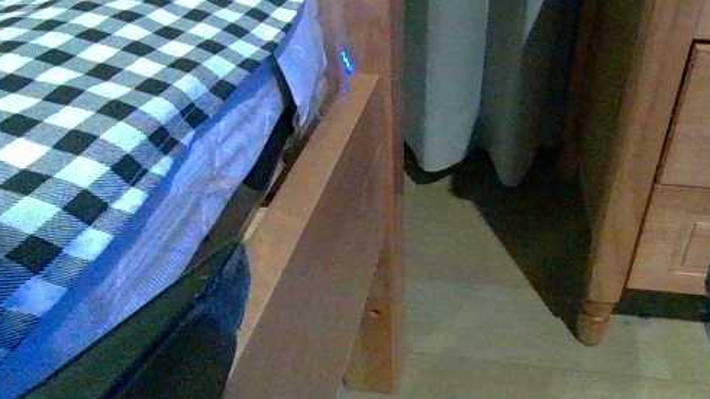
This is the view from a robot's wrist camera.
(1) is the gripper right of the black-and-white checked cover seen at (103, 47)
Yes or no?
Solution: Yes.
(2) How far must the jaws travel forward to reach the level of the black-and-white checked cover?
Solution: 15.3 cm.
